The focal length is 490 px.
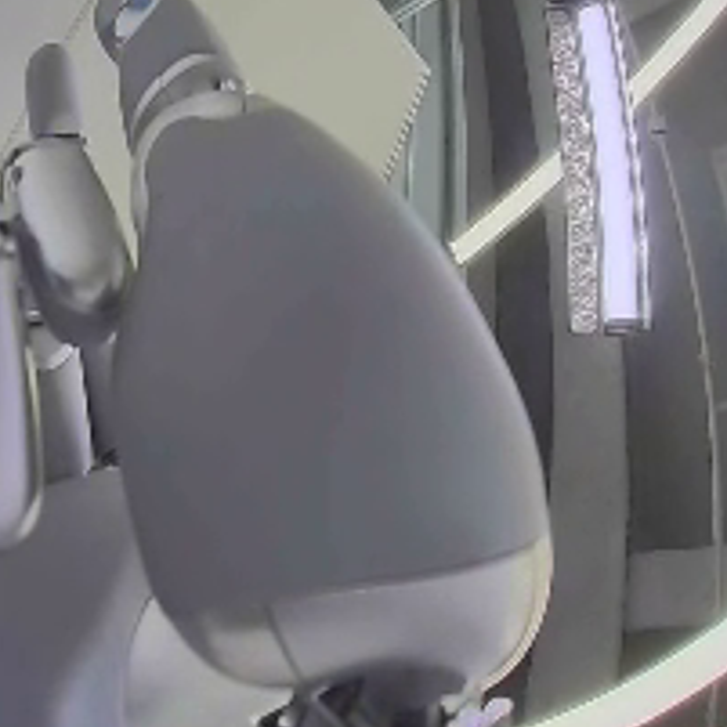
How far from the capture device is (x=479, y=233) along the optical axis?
1926 mm

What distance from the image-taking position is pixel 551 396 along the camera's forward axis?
240.8 centimetres

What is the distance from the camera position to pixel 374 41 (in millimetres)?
1299

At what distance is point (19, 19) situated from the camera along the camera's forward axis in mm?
868

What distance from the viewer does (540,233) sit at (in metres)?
2.527

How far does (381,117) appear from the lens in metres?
1.390

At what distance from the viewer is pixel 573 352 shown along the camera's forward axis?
2368mm

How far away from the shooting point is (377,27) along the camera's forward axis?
1.288 meters

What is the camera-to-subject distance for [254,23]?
1126mm

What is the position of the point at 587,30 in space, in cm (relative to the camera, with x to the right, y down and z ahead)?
(34.6, -33.6, 61.7)
